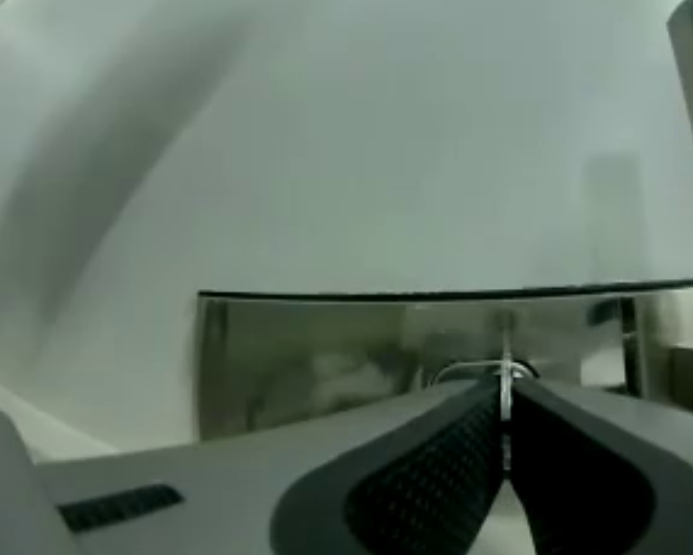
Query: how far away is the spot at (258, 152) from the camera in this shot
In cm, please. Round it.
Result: About 19 cm.
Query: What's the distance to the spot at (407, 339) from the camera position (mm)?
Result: Somewhere near 143 mm.
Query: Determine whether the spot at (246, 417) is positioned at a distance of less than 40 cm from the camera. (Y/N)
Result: Y
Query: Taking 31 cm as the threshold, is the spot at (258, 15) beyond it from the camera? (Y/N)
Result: N
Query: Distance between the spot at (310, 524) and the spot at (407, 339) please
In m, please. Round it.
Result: Roughly 0.09 m in a straight line.
